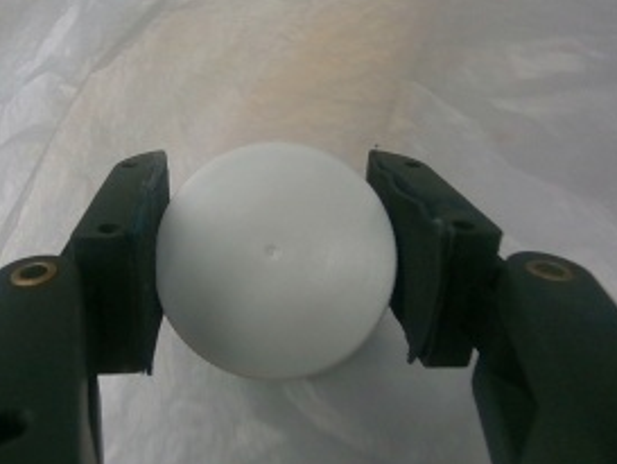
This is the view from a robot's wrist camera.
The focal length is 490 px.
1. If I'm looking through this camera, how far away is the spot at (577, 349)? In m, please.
0.059
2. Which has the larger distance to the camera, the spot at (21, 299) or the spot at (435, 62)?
spot at (435, 62)
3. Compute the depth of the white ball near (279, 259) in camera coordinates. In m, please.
0.079
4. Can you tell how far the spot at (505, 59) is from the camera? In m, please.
0.171
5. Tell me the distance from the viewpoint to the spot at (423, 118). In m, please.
0.166
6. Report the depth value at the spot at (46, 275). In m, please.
0.067
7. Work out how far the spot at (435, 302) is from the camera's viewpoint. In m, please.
0.075
